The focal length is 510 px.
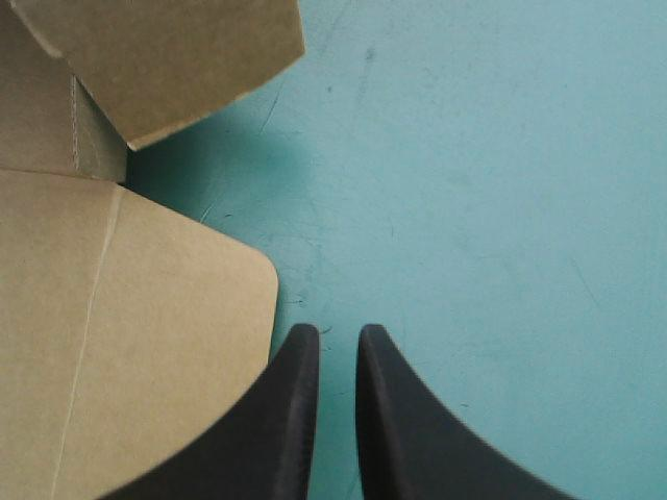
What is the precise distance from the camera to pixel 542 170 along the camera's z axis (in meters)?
0.331

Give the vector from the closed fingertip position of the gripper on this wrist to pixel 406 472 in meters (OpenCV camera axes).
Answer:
(0.008, -0.001, -0.057)

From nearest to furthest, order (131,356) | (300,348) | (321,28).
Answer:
(300,348)
(131,356)
(321,28)

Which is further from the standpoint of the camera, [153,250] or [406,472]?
[153,250]

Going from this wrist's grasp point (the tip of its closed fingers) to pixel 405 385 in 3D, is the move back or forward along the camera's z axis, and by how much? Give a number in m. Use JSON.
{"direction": "back", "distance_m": 0.032}

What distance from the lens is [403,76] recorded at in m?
0.345

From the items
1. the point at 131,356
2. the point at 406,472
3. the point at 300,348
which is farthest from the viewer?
the point at 131,356

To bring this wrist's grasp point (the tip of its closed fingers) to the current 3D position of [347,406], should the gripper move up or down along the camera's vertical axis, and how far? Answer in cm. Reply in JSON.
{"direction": "down", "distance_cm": 7.0}

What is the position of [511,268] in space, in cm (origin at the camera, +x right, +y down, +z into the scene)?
(10.9, 2.6, 31.5)

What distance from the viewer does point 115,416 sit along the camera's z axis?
0.278 metres

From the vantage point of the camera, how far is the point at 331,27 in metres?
0.353

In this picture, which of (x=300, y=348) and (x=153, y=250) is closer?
(x=300, y=348)

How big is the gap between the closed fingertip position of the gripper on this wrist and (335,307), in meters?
0.184

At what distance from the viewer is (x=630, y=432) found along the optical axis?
0.292 meters

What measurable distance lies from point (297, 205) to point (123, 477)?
176 millimetres

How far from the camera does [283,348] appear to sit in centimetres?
10.4

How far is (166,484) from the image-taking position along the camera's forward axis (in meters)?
0.060

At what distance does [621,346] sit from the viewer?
0.996 ft

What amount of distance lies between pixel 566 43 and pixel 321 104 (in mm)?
174

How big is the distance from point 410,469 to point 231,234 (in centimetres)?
26.0

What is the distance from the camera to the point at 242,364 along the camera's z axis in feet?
0.948

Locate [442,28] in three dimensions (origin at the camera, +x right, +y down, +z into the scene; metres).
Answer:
(0.075, -0.136, 0.355)

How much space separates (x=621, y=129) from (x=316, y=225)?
0.686 ft

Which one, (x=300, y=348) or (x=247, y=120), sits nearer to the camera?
(x=300, y=348)

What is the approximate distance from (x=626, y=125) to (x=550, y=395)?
0.181m

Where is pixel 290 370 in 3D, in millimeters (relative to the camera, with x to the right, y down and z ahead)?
(-8, 26, 94)

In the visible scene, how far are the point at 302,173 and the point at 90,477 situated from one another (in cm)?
20.4
